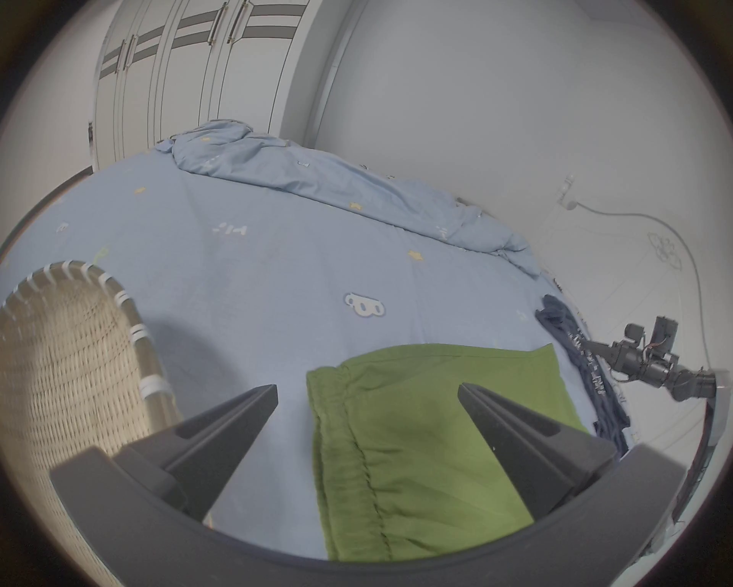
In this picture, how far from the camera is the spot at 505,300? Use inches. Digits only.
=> 14.7
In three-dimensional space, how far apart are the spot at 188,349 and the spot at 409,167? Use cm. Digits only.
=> 150.1
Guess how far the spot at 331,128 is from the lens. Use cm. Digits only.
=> 103.5
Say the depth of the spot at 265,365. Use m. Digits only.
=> 0.140
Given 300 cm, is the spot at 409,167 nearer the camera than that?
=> yes
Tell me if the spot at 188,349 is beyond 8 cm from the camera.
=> yes
